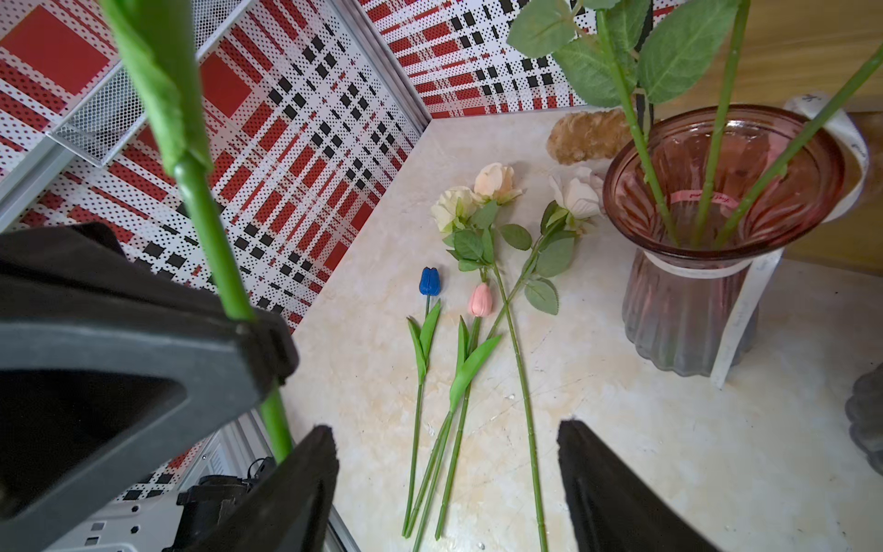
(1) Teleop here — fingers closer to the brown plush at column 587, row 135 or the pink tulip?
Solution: Go with the pink tulip.
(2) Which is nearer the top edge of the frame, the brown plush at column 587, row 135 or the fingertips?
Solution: The brown plush at column 587, row 135 is nearer the top of the frame than the fingertips.
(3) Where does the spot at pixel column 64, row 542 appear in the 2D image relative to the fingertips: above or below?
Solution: In the 2D image, the spot at pixel column 64, row 542 is below the fingertips.
